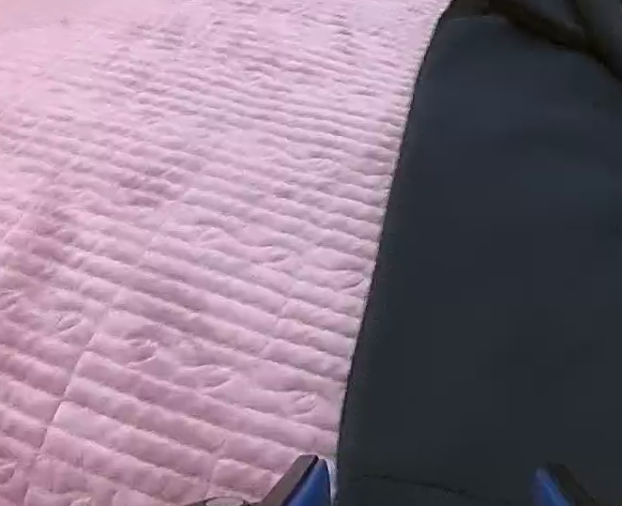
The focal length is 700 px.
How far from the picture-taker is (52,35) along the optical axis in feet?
1.404

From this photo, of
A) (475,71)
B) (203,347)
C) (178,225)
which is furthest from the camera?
(475,71)

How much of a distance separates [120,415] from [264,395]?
0.056 meters

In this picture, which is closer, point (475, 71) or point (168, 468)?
point (168, 468)

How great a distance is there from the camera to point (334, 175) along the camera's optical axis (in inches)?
13.87

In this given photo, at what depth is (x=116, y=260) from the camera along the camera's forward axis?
304mm

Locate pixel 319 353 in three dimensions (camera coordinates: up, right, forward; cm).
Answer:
(-4.0, 0.3, 28.0)

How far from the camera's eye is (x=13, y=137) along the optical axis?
1.171ft

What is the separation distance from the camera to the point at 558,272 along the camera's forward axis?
0.296 m

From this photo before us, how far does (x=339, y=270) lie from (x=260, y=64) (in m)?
0.166

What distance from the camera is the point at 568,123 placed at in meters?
0.378

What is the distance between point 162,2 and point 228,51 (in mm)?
80

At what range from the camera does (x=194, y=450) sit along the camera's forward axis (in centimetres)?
24.8

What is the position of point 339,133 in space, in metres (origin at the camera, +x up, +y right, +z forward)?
(0.063, 0.014, 0.374)

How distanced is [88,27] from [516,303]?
328 mm

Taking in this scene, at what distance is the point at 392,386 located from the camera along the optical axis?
9.88 inches

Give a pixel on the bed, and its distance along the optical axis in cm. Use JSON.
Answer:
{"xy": [15, 203], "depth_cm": 32.3}

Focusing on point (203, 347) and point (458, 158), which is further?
point (458, 158)
